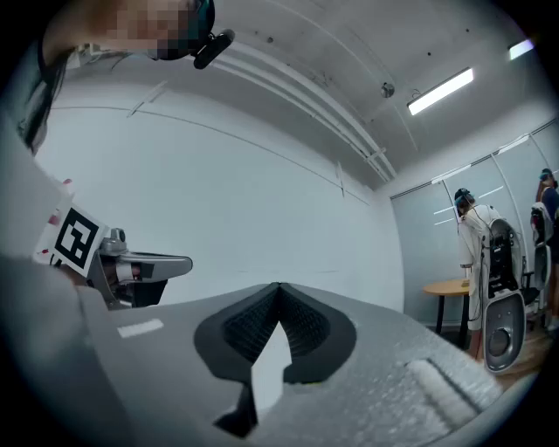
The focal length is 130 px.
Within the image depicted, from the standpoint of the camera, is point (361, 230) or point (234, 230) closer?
point (234, 230)

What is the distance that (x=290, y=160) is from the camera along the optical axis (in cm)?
126.8

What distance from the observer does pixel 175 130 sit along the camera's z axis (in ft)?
2.443

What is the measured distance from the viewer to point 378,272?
5.558ft

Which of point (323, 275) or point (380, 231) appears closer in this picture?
point (323, 275)

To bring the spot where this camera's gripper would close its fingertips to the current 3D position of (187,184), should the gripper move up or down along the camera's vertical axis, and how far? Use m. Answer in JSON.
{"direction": "up", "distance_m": 0.291}

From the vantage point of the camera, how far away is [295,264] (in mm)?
1002

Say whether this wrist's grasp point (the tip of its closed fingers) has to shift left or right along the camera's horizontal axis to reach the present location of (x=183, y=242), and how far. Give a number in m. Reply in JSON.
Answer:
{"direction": "left", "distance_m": 0.548}

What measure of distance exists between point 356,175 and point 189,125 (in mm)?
2467

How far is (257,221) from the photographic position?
93.6cm

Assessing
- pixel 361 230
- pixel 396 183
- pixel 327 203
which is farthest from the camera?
pixel 396 183

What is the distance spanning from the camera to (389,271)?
182.7 cm

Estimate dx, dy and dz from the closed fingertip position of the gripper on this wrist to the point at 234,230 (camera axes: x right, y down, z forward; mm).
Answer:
(-290, 9, 729)

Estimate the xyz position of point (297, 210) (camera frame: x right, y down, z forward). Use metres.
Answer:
(0.153, -0.093, 1.151)

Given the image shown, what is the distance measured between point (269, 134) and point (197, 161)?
0.830 m

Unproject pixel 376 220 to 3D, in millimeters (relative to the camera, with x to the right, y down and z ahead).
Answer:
(1748, -17, 2078)

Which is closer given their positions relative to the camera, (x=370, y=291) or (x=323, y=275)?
(x=323, y=275)

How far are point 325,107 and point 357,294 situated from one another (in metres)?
2.163

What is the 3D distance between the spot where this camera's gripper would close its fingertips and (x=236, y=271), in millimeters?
764

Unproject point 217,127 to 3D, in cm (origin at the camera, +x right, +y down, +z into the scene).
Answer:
(-53.4, -81.3, 93.5)

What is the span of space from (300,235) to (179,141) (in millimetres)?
1211

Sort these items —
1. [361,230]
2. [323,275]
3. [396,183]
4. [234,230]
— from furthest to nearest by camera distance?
1. [396,183]
2. [361,230]
3. [323,275]
4. [234,230]

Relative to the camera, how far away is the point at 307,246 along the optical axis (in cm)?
110.8

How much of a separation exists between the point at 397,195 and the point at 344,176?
1256 mm

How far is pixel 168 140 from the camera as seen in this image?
0.706 m

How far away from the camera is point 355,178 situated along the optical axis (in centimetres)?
201.7

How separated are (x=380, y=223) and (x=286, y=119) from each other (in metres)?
2.378
